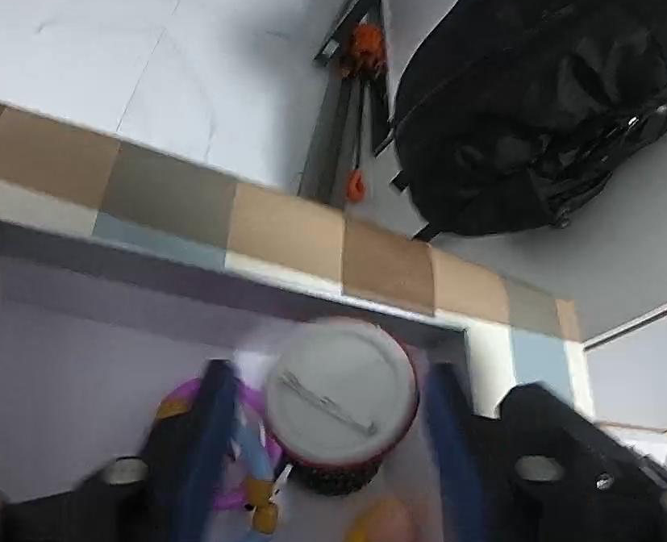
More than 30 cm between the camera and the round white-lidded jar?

No.

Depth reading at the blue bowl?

No blue bowl in view.

